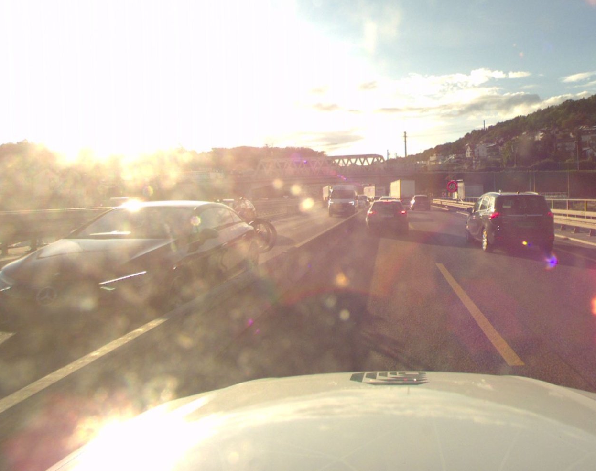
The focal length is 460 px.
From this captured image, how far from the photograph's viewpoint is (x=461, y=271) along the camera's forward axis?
896 centimetres

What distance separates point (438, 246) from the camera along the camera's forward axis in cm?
1373

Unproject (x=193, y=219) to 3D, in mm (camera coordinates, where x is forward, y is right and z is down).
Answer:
(9820, -1976, -347)

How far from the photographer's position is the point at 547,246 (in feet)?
36.4

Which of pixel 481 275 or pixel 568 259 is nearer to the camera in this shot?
pixel 481 275

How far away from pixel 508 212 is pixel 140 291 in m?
8.44

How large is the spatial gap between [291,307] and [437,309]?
2.02 meters

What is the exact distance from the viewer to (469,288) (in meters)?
7.41

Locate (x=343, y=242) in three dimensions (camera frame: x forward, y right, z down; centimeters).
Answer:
(1562, 162, 24)

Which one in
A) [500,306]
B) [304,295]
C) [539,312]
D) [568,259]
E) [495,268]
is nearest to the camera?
[539,312]

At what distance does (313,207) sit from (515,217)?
146 feet

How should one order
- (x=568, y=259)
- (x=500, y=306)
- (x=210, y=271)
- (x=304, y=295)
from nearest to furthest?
1. (x=500, y=306)
2. (x=210, y=271)
3. (x=304, y=295)
4. (x=568, y=259)

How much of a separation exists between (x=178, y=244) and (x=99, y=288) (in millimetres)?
1304

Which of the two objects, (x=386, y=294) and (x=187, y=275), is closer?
(x=187, y=275)

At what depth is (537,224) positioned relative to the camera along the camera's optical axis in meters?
10.6

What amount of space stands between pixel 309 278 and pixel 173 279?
334 cm

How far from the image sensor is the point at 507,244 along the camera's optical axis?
423 inches

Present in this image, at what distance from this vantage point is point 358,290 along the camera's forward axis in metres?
7.74

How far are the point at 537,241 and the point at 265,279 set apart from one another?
7274 millimetres

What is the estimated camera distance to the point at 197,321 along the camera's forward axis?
4.48 m

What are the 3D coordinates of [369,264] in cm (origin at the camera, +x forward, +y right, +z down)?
(1047, 169, 66)

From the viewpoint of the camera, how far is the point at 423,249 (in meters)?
12.9

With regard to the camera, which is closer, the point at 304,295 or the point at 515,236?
the point at 304,295
